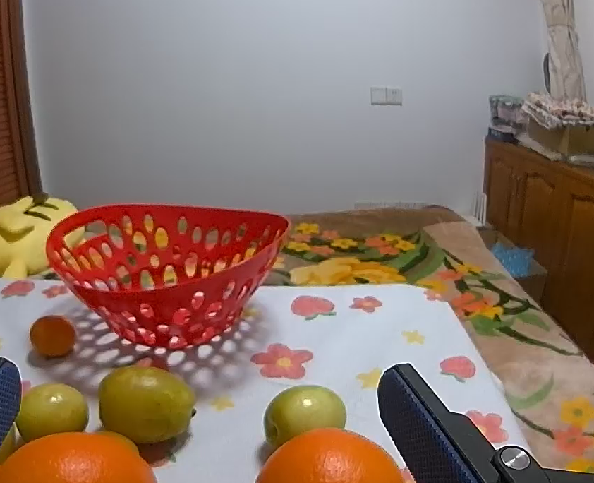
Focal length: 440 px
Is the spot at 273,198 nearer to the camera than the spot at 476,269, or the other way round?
I'd say the spot at 476,269.
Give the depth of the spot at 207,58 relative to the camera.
It's roughly 2.02 metres from the lens.
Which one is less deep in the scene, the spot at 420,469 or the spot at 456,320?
The spot at 420,469, I think.
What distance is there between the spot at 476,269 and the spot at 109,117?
I'd say 1.92 metres.
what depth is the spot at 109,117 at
2.11 metres.
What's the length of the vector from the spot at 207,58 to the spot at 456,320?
Just about 1.97 metres.
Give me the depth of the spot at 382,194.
I'd say 2.31 metres.
